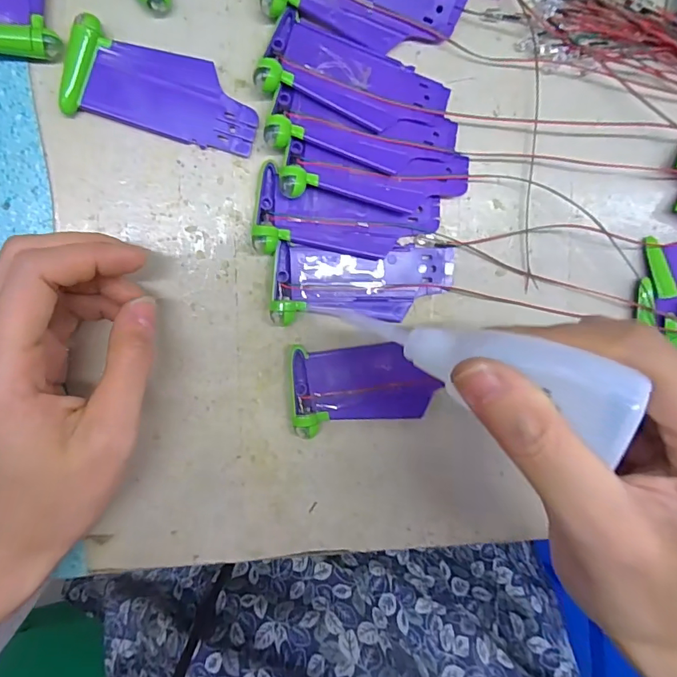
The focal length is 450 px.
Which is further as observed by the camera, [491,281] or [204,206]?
[491,281]

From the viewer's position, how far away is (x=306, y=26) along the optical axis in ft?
0.655

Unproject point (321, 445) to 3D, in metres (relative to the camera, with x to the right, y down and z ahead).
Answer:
(-0.012, 0.052, 0.240)

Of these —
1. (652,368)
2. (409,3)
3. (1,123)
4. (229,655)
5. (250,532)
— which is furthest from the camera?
(229,655)

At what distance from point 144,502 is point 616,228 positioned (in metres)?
0.277

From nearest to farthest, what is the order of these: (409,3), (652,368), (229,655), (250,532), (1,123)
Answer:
(652,368) → (1,123) → (409,3) → (250,532) → (229,655)

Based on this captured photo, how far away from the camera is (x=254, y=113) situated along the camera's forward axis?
20.3 cm

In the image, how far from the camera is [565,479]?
0.141 metres

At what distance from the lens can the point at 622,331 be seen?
14.8 cm

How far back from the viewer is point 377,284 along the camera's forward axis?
22.9 centimetres

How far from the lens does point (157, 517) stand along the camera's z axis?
0.222 m

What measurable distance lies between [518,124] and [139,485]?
259 millimetres

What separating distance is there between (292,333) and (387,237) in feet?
0.216

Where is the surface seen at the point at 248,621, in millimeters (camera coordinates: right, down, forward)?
(-64, 183, 314)

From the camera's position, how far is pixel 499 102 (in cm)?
23.2

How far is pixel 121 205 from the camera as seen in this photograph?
0.646 feet

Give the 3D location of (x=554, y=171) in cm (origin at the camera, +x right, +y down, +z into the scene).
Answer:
(10.5, -8.6, 24.2)

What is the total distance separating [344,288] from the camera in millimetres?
227

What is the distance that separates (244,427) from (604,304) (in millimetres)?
194

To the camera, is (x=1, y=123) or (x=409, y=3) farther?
(x=409, y=3)

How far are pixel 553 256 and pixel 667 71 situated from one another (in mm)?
107

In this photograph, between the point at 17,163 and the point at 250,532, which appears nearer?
the point at 17,163

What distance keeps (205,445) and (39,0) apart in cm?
22.2
